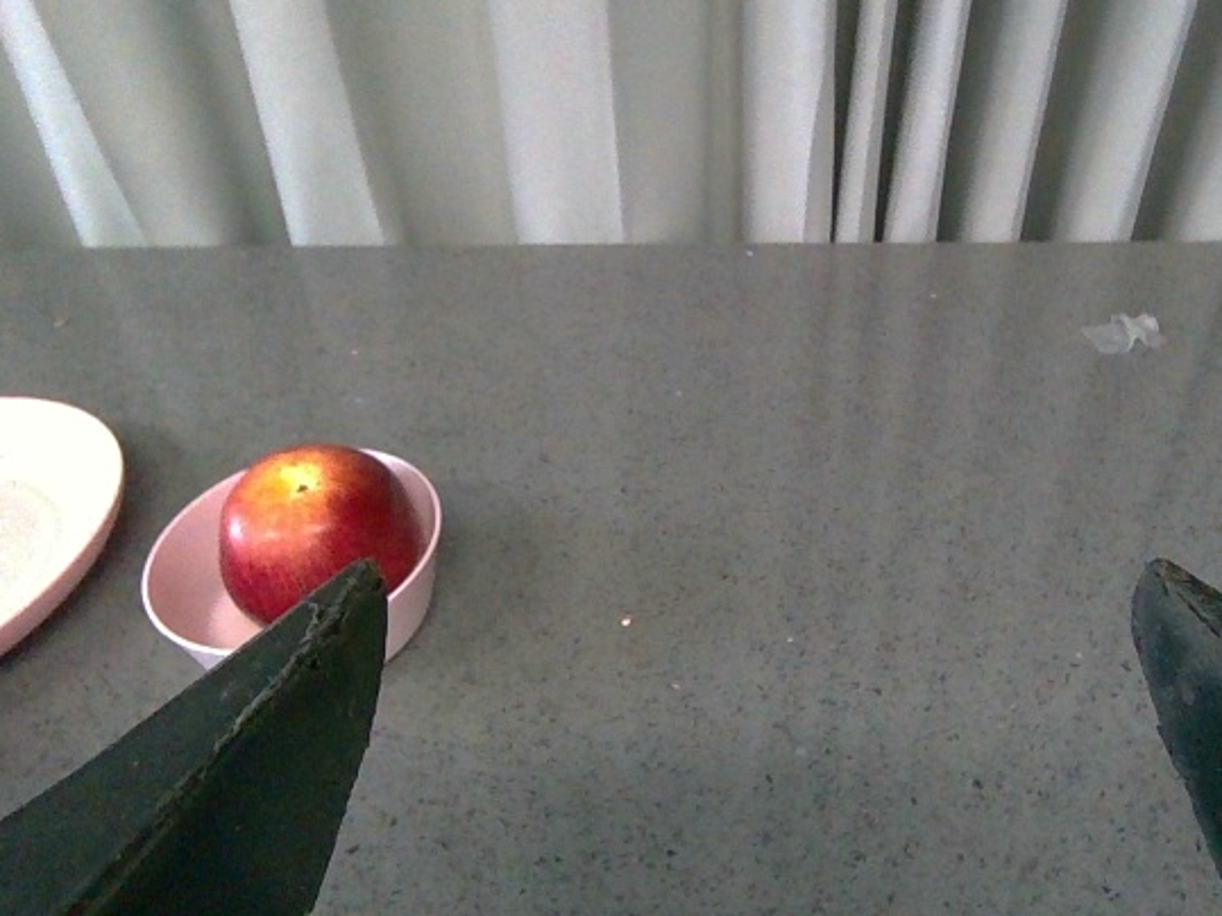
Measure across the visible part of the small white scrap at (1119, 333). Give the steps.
Real size ≈ 5.0 cm
Opposite edges: (1084, 333), (1159, 333)
Apparent size = 1159 − 1084 = 75 px
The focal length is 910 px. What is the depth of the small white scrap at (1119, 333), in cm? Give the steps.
Depth = focal length × real size / apparent size = 910 × 5.0 / 75 = 60.7 cm
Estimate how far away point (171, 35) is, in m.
0.64
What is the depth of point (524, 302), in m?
0.63
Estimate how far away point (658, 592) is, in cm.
40.3
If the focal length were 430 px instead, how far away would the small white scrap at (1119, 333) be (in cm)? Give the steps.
Depth = focal length × real size / apparent size = 430 × 5.0 / 75 = 28.7 cm
